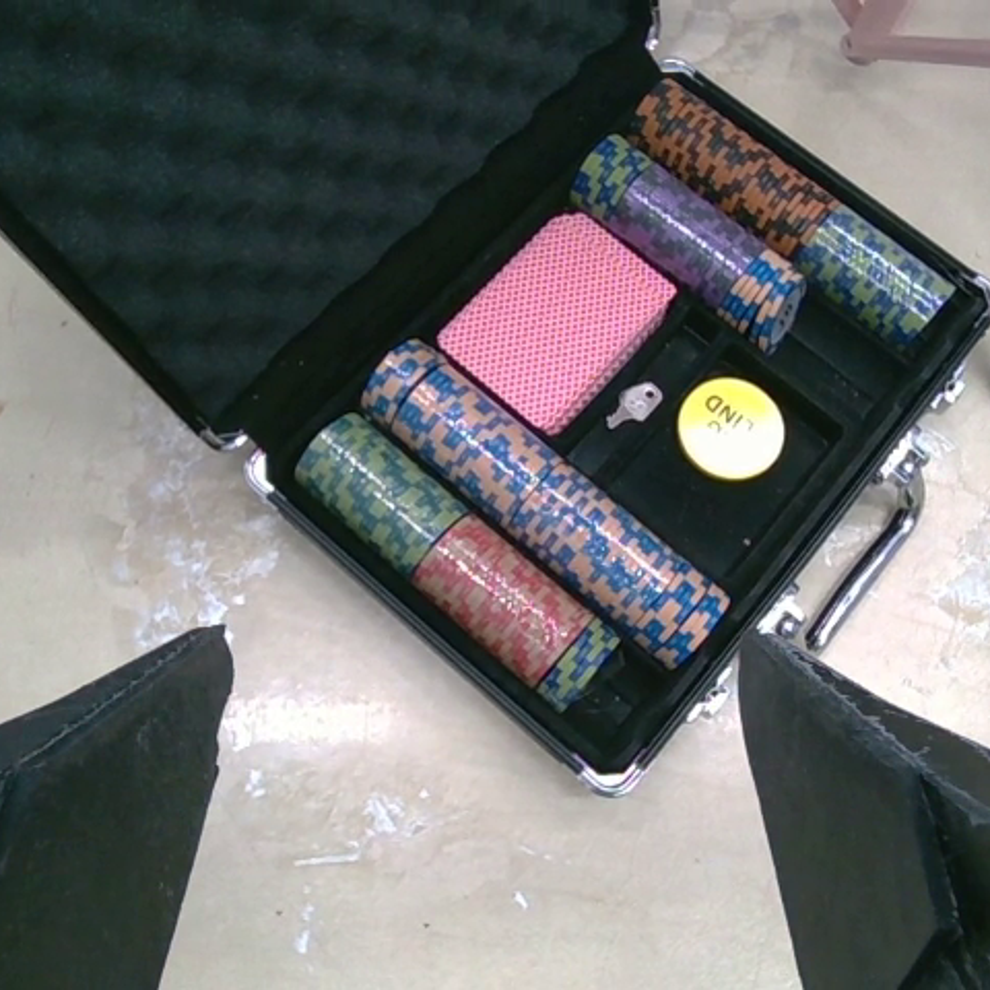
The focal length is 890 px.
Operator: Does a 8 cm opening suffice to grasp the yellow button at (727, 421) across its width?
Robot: yes
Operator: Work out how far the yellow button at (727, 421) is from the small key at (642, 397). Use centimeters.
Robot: 4.1 cm
